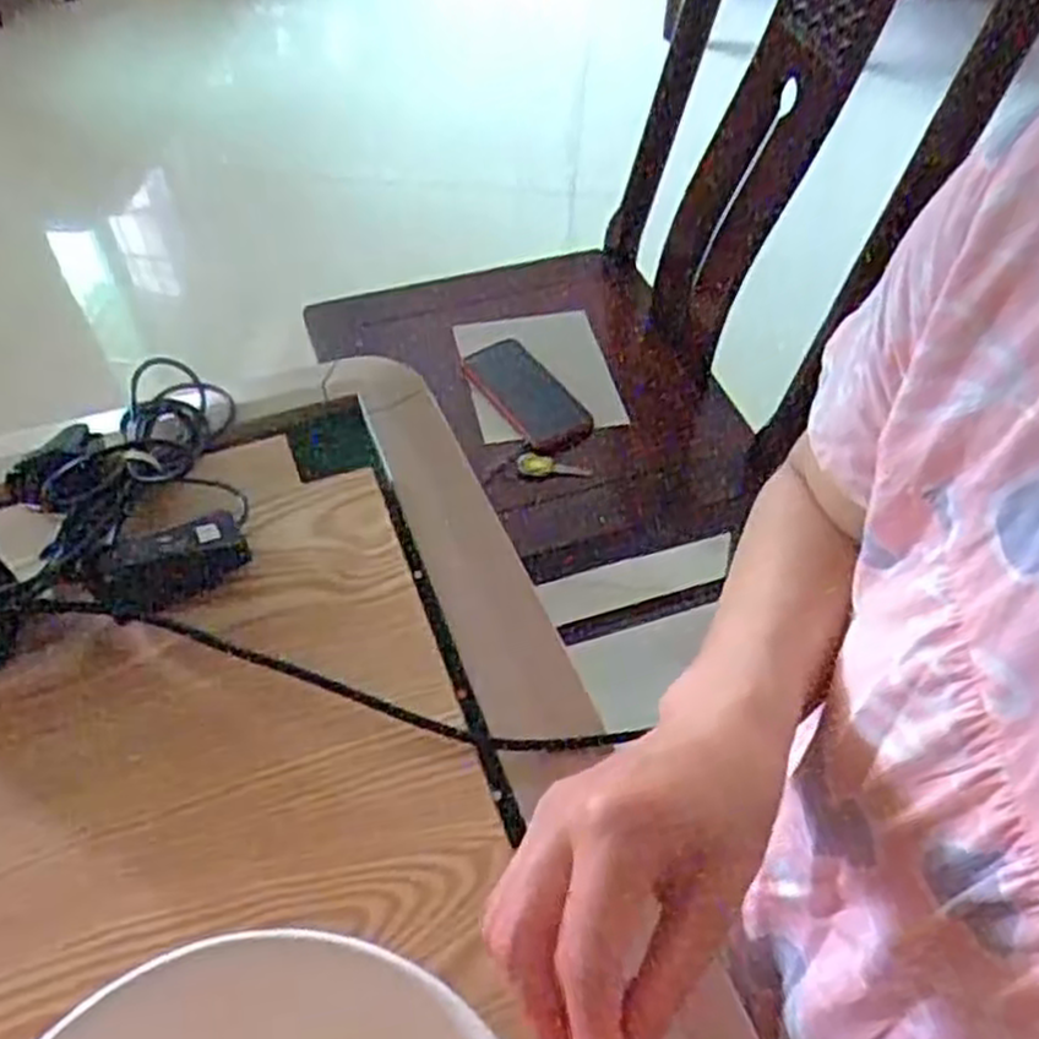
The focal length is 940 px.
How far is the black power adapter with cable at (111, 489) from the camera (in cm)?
52.8
